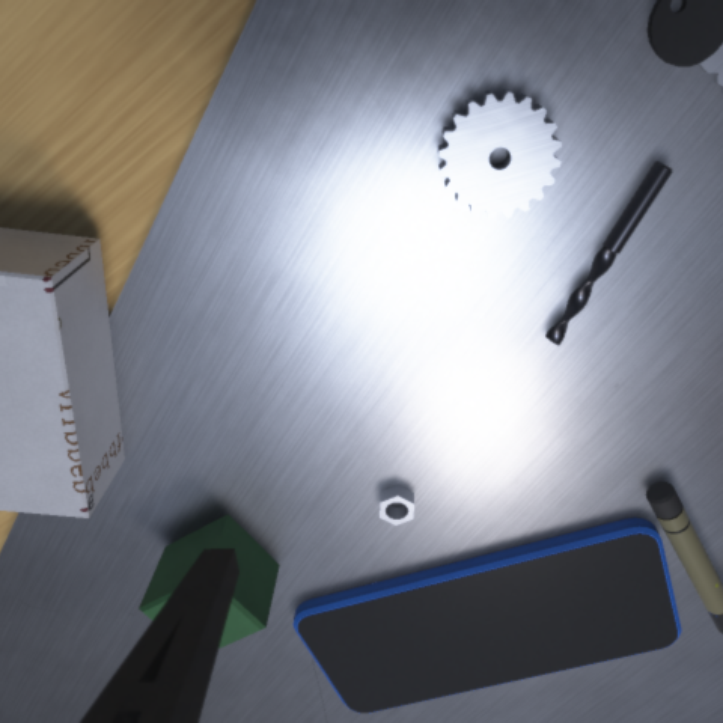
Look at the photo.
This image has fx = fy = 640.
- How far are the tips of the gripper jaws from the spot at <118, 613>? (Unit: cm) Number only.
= 24.6
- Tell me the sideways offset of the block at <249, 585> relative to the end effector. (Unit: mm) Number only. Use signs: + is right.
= -72
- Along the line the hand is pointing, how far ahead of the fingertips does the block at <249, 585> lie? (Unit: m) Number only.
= 0.101
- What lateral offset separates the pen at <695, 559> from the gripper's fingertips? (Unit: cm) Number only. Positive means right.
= +9.9
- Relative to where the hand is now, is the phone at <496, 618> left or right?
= right
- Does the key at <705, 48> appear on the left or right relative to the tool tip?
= right
